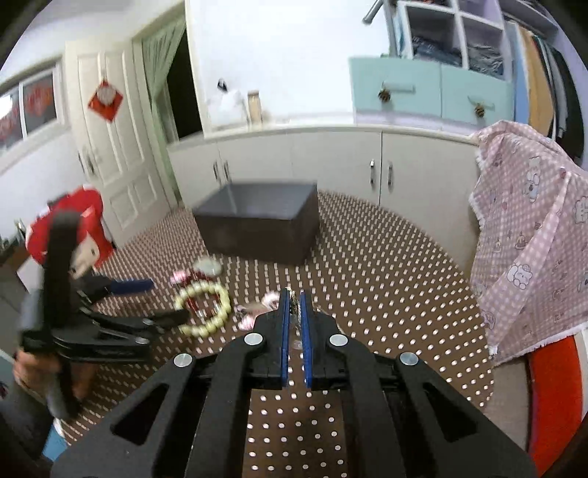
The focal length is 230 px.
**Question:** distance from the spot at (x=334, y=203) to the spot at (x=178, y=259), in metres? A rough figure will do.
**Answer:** 0.26 m

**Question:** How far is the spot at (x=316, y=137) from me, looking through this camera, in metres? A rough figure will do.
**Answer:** 0.83 m

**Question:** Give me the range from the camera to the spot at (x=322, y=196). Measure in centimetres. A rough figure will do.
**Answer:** 41 cm

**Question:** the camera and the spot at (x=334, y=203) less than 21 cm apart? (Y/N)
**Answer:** N

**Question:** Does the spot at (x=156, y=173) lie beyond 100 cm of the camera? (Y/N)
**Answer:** Y

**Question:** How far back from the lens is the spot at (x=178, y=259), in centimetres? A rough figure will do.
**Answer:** 30 cm

